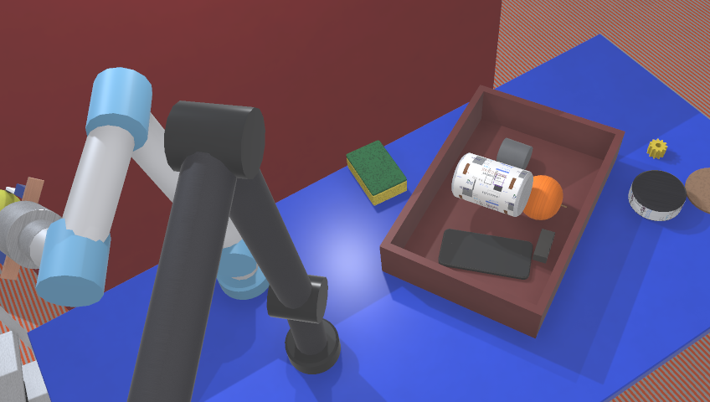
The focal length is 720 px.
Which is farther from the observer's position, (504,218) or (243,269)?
(504,218)

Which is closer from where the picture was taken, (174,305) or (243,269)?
(174,305)

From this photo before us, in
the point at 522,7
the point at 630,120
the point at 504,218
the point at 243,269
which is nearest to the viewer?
the point at 243,269

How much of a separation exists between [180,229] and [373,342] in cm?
58.0

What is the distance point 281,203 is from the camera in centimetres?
126.2

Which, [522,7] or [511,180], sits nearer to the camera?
[511,180]

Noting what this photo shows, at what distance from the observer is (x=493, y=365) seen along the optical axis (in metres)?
1.057

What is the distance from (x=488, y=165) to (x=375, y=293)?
0.268m

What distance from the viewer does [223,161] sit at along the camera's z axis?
590mm

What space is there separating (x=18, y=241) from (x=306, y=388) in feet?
1.472

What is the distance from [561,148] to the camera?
4.194ft

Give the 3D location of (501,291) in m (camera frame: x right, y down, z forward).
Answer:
(0.213, 0.131, 1.042)

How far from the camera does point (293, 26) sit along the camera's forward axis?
1430mm

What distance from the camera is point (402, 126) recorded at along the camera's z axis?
1856mm

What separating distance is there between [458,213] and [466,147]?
0.474 ft

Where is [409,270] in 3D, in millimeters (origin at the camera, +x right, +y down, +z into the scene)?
(85, 108, 1116)

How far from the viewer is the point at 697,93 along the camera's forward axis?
2.315 metres

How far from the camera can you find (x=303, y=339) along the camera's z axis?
1.010 metres

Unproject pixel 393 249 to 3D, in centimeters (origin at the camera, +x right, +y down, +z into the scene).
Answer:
(5.9, 7.5, 109.9)

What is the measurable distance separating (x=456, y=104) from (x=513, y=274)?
87.0 cm

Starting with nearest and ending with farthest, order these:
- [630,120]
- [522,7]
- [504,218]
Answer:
[504,218]
[630,120]
[522,7]

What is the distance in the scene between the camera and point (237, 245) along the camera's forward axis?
1.064 m

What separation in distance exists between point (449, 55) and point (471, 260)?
0.755m
